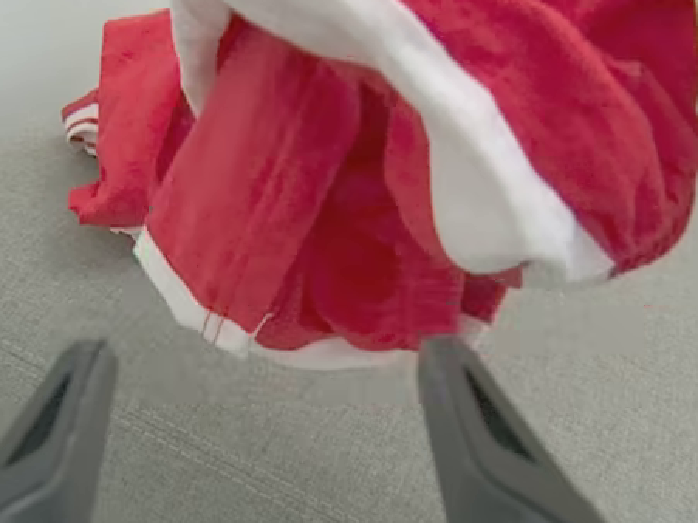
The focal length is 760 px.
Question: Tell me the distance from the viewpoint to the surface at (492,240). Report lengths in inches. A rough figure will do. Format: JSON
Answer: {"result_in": 7}

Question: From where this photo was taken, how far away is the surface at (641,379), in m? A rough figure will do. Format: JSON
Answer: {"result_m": 0.42}

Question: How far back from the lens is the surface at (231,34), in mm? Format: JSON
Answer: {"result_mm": 189}

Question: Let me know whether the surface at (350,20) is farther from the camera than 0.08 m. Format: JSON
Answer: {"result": true}

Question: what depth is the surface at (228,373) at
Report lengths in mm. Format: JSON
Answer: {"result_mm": 360}

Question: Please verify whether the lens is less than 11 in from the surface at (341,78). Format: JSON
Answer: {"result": true}

